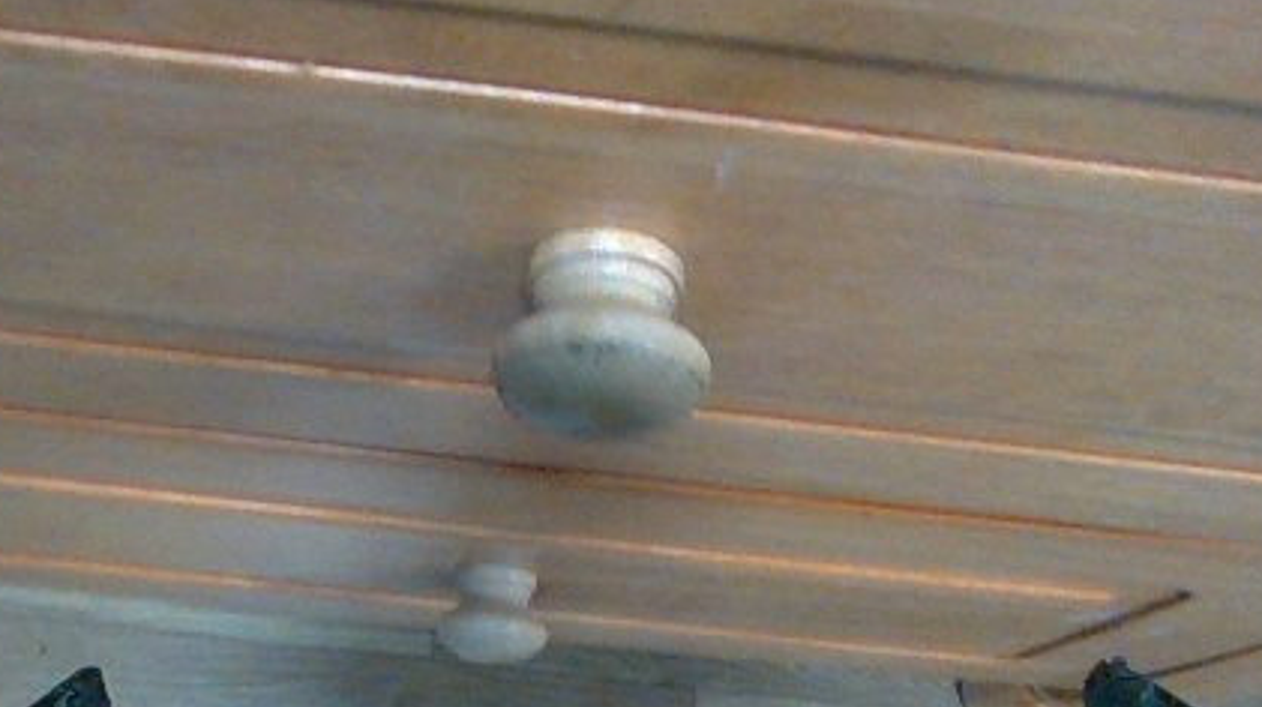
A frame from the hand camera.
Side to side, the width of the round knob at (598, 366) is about 2 cm.
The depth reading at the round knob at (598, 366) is 13 cm.
